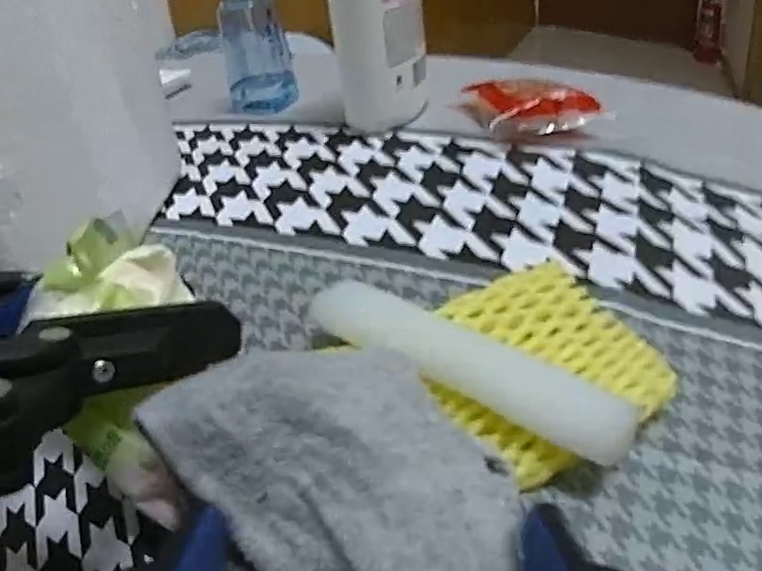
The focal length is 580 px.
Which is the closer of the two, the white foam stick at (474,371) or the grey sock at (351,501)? The grey sock.
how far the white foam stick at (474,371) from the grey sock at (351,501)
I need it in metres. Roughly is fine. Roughly 0.06 metres.
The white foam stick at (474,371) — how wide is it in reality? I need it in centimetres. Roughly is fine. Roughly 2 centimetres.
